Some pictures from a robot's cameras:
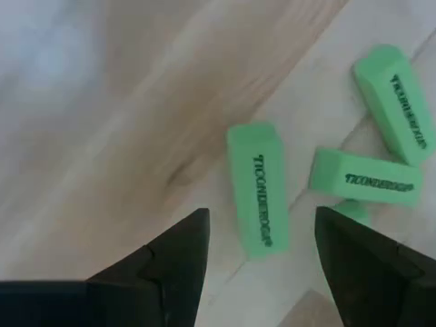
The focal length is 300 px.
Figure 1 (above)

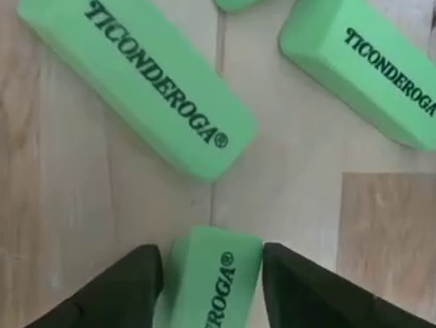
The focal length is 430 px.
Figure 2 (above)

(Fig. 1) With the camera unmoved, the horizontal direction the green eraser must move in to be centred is left.
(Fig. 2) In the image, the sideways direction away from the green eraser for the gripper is right.
